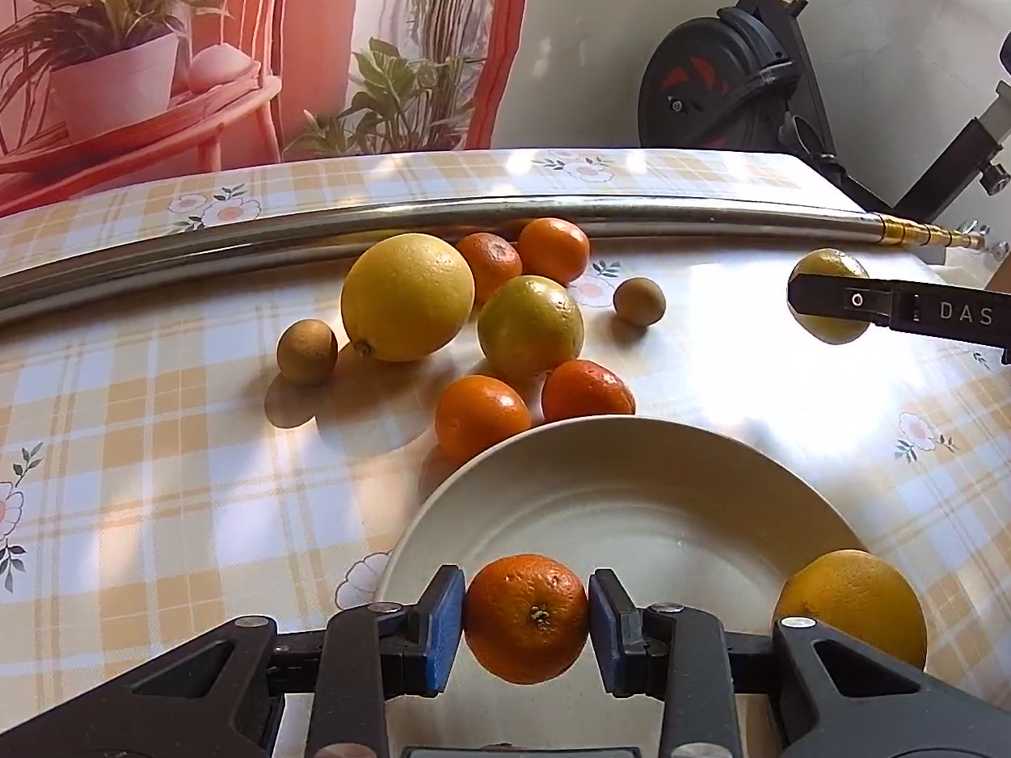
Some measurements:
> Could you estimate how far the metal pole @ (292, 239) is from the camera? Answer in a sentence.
It's 28.3 centimetres away.
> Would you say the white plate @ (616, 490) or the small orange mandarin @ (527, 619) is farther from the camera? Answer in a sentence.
The white plate is farther.
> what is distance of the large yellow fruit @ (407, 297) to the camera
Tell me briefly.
Around 23.5 centimetres.
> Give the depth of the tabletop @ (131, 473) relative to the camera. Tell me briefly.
Roughly 20.5 centimetres from the viewpoint.
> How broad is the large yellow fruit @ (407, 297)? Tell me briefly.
Just about 5.6 centimetres.
